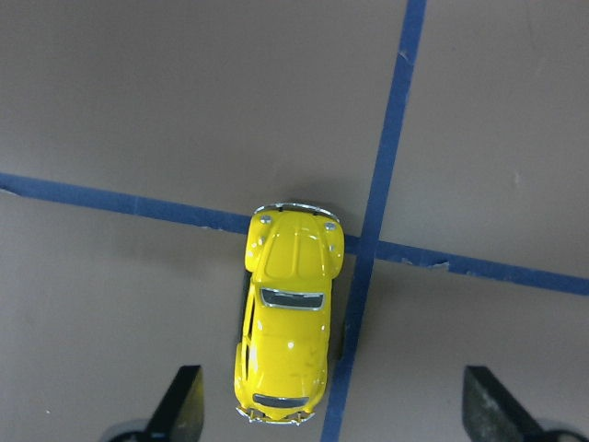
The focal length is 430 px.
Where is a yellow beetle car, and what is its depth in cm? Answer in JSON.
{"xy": [295, 239], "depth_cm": 19.4}
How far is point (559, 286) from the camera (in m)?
0.24
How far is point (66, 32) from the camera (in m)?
0.20
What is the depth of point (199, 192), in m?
0.22
